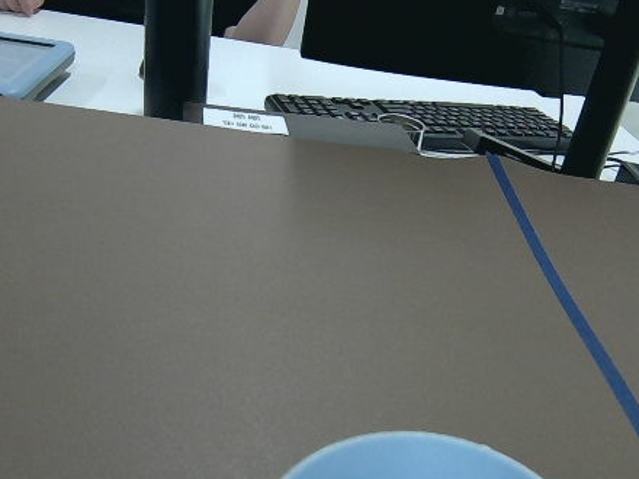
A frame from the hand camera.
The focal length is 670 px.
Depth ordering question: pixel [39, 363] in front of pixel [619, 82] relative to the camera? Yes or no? yes
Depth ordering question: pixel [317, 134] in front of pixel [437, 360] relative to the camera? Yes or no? no
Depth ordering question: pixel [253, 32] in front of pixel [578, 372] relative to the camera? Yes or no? no
